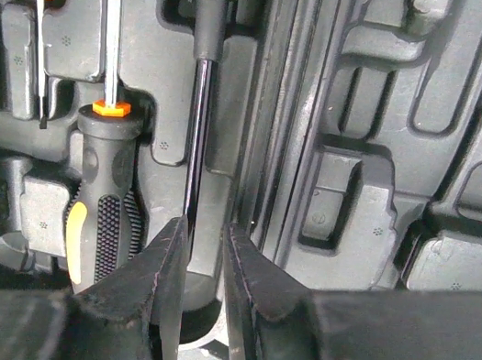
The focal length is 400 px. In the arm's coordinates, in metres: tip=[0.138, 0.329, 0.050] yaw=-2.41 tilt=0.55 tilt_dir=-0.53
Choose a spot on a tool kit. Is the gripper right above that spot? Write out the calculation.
Tool kit: at (371, 193)
Spot straight below the gripper: (211, 211)
Gap right in the image ~ 0.061 m
Gap up in the image ~ 0.014 m
Image right, in the arm's axes = (cos(yaw), sin(yaw)) = (cos(-2.41), sin(-2.41)) = (-0.744, -0.668)
Image up, in the arm's axes = (-sin(yaw), cos(yaw)) = (0.668, -0.744)
Move = gap right * image right + gap up * image up = 0.061 * (-0.744, -0.668) + 0.014 * (0.668, -0.744) = (-0.036, -0.051) m
Goal = tip + move = (0.138, 0.329) + (-0.036, -0.051) = (0.102, 0.278) m
Distance to move = sqrt((-0.036)**2 + (-0.051)**2) = 0.062 m
Lined up (within 0.02 m)? 0.062 >= 0.02, so no
